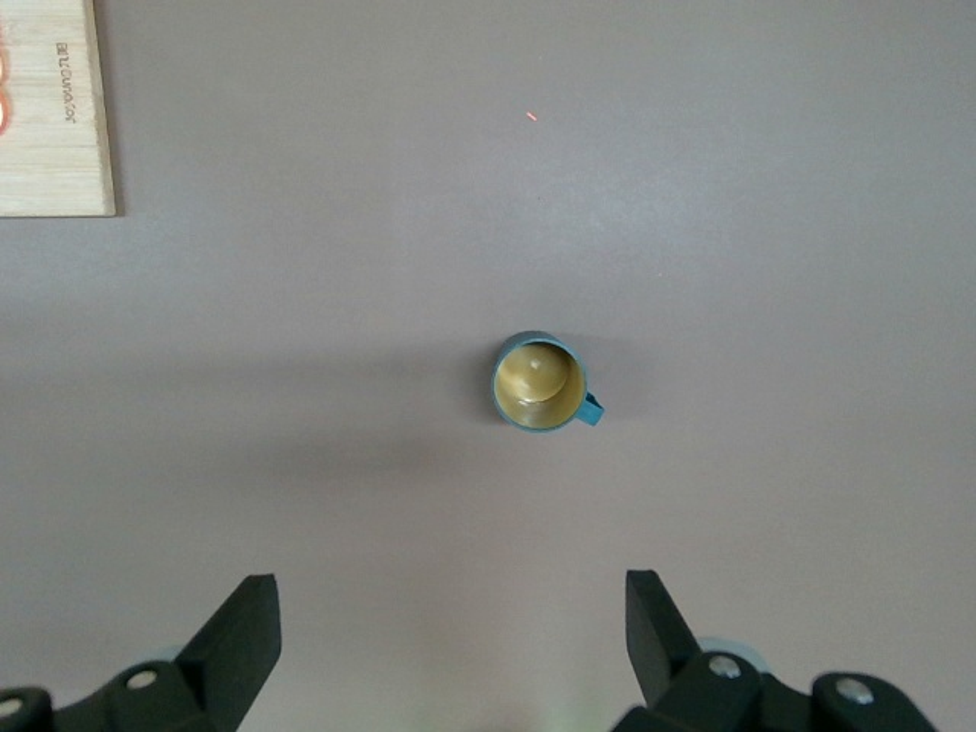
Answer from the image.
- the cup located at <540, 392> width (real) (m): 0.095
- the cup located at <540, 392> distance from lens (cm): 59.9
